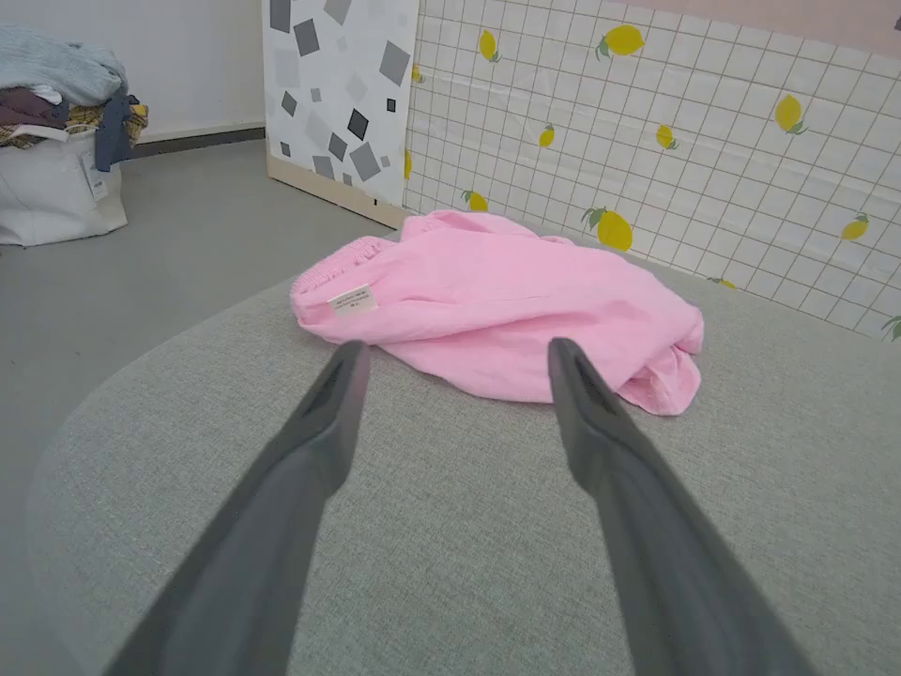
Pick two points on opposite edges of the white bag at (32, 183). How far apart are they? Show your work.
True span ≈ 21.5 cm
Opposite edges: (27, 149), (43, 243)
Apparent span = √((43 − 27)² + (243 − 149)²) = 95 px
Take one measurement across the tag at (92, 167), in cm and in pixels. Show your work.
True span ≈ 10.9 cm
Opposite edges: (87, 151), (103, 197)
Apparent span = √((103 − 87)² + (197 − 151)²) = 49 px
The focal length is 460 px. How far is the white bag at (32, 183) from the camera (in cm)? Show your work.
Distance = focal length × true span ÷ apparent span = 460 × 21.5 ÷ 95 = 104.1 cm
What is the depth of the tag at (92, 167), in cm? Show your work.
Distance = focal length × true span ÷ apparent span = 460 × 10.9 ÷ 49 = 102.3 cm
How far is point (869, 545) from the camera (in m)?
0.23
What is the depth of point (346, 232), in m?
1.31
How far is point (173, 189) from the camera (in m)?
1.45
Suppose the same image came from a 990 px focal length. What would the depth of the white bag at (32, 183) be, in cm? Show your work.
Distance = focal length × true span ÷ apparent span = 990 × 21.5 ÷ 95 = 224.1 cm
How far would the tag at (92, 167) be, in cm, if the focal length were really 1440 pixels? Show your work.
Distance = focal length × true span ÷ apparent span = 1440 × 10.9 ÷ 49 = 320.3 cm
